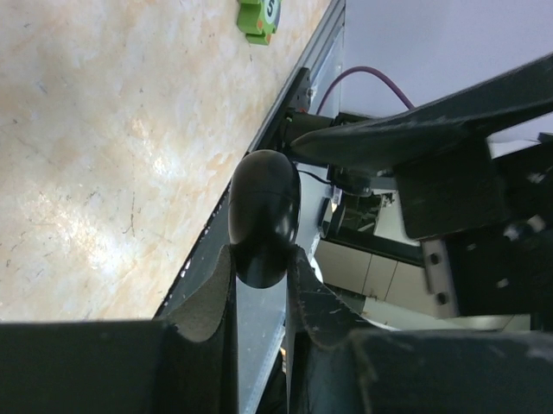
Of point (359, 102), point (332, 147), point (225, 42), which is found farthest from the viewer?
point (359, 102)

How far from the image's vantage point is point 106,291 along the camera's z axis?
0.238 m

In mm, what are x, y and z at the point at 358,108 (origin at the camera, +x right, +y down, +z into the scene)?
(171, -208, 789)

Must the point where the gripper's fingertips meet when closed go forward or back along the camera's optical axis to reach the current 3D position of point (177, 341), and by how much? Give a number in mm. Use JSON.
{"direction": "back", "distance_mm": 109}

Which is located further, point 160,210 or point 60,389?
point 160,210

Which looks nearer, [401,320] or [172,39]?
[172,39]

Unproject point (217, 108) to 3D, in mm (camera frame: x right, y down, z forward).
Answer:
(-51, -84, 316)

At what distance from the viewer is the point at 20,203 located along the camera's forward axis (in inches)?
6.49

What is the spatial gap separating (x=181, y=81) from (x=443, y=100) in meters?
0.175

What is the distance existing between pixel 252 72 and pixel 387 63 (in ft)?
1.394

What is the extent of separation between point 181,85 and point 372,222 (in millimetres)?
4559

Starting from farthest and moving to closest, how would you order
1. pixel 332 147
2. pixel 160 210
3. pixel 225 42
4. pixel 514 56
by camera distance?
pixel 514 56, pixel 225 42, pixel 160 210, pixel 332 147

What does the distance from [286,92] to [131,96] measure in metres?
0.288

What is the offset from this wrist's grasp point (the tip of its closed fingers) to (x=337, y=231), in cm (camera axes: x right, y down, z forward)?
(70.1, 26.3, 418.4)

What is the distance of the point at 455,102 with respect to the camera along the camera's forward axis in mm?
154

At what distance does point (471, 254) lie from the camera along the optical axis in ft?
0.598

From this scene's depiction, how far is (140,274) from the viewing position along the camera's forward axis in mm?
271

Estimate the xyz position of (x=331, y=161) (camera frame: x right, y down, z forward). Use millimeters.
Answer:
(25, -21, 175)

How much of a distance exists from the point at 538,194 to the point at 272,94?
0.316 meters

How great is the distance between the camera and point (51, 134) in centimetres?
17.1

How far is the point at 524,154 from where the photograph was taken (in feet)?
0.564

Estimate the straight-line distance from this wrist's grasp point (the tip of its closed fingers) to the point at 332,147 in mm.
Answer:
53

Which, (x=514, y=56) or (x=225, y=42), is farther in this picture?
(x=514, y=56)

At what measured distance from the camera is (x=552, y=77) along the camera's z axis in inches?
5.74

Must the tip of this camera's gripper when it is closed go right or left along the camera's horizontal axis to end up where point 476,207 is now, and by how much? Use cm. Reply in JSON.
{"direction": "right", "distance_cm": 9.6}

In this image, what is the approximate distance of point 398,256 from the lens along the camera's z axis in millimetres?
4210

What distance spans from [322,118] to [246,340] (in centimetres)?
34.7
